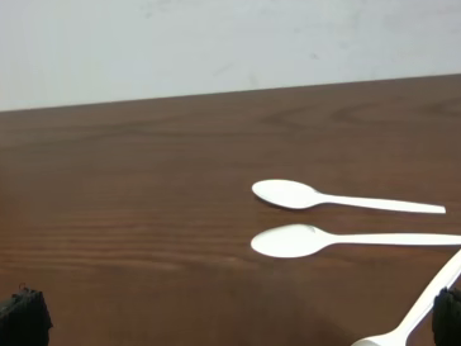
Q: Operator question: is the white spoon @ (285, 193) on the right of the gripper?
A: yep
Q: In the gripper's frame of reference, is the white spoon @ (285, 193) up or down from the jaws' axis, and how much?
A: The up/down offset of the white spoon @ (285, 193) from the tool axis, in the gripper frame, is 11.9 centimeters down.
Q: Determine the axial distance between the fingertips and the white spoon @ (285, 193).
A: The forward offset of the white spoon @ (285, 193) from the gripper's fingertips along the approach axis is 26.4 centimeters.
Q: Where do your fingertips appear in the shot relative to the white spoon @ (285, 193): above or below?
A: In the shot, the fingertips are below the white spoon @ (285, 193).
